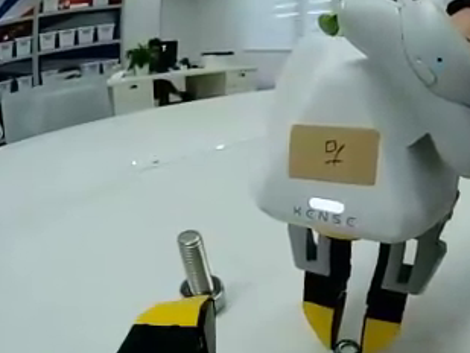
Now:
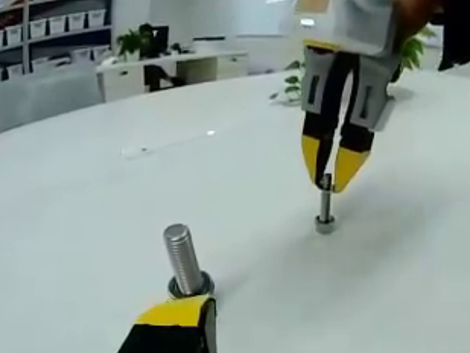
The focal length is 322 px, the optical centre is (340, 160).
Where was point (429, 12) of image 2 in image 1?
moved
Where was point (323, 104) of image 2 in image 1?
moved
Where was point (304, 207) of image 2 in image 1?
hidden
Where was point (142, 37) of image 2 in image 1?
[151, 51]
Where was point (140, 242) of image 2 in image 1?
[153, 249]
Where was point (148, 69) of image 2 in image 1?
[157, 83]
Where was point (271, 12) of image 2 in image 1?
[279, 27]
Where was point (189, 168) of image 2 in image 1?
[200, 180]
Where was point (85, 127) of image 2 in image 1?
[97, 139]
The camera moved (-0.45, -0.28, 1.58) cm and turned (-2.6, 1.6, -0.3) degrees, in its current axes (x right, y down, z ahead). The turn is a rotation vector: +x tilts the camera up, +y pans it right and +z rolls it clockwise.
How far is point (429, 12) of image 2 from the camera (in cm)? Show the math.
Match in image 1: it moved, so can't triangulate
Estimated depth ≈ 25.2 cm
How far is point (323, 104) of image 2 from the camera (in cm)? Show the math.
Match in image 1: it moved, so can't triangulate
Estimated depth ≈ 27.8 cm
